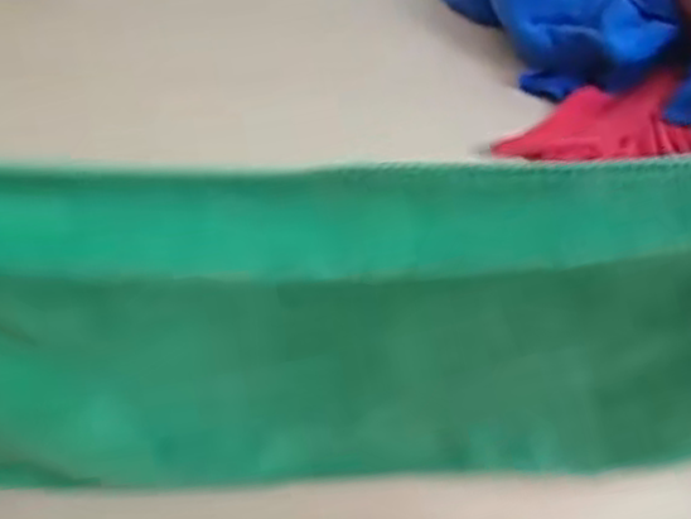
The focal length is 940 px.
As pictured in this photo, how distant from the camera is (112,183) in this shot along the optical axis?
1.022ft

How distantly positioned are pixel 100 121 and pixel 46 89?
5.59 inches

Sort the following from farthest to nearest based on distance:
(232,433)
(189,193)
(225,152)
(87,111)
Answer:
(87,111), (225,152), (232,433), (189,193)

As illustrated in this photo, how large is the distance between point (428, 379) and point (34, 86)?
2.206 feet

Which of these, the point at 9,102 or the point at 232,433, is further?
the point at 9,102

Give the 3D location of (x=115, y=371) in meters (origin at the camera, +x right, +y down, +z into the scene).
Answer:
(-0.108, 0.054, 0.456)

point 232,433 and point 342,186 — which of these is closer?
point 342,186

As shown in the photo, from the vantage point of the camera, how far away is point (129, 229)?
12.41 inches

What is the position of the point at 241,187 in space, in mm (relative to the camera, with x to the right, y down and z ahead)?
(-34, -24, 318)

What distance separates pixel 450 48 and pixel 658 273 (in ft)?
2.269

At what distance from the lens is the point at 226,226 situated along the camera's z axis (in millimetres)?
323

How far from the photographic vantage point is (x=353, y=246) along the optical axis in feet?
1.088

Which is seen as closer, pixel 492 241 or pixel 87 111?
pixel 492 241

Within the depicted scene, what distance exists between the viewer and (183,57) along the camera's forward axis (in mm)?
1045

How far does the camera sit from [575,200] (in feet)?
1.068

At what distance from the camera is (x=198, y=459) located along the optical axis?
512mm

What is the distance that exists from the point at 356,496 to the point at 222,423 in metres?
0.104

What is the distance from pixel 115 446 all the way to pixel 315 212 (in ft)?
0.746

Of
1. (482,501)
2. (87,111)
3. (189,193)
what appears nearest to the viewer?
(189,193)

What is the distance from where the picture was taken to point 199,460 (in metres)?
0.513

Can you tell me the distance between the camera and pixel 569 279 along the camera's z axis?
47.0 cm

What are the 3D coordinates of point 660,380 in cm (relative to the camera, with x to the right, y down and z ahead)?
(17.0, 6.6, 49.3)
